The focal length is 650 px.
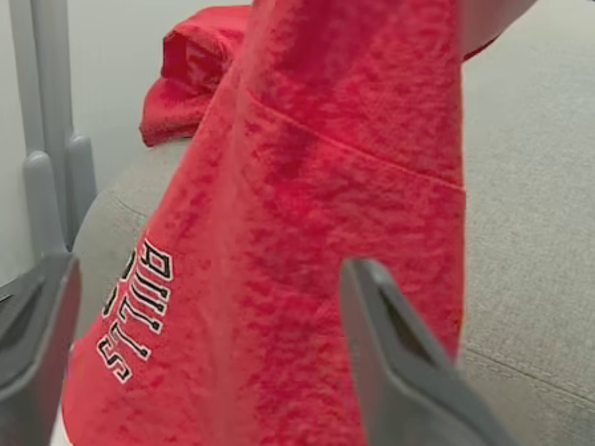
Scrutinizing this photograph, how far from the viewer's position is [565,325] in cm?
40.4

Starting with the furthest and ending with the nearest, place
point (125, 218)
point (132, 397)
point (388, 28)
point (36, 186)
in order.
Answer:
point (36, 186) → point (125, 218) → point (132, 397) → point (388, 28)

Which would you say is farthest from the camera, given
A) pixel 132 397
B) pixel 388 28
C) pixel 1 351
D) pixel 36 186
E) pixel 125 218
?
pixel 36 186

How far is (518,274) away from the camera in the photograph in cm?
43.0

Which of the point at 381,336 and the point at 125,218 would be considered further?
the point at 125,218

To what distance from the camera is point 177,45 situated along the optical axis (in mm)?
558

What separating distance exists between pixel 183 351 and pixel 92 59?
643 mm

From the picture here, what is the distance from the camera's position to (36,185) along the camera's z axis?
30.08 inches

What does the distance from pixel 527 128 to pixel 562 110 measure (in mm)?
74

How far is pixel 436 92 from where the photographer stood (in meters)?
0.198

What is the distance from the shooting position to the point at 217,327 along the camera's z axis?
9.18 inches

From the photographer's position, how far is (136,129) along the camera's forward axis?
924 millimetres

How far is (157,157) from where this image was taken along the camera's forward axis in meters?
0.551

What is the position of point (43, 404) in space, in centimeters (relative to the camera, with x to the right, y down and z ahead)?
(-3.2, 2.3, 7.9)

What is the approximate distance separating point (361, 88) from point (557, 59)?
2.263ft

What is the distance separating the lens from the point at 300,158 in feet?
0.674

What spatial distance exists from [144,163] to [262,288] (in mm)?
354

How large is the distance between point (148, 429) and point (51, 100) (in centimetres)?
59.4

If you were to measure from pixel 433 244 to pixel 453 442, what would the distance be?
13.0 centimetres

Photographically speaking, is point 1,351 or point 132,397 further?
point 132,397

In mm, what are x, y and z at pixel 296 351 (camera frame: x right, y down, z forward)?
(0, 43, 220)

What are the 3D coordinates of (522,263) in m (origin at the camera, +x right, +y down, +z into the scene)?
(0.142, 0.026, 0.438)
